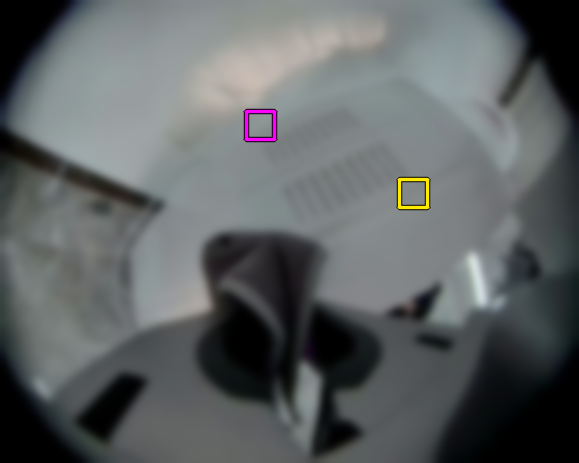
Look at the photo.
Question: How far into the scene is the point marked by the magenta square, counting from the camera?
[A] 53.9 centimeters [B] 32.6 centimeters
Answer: [B]

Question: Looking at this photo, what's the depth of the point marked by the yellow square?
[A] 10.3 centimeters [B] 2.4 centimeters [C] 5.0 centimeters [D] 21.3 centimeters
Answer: [A]

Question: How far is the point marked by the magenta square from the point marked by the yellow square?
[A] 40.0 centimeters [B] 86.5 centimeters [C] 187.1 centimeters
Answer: [A]

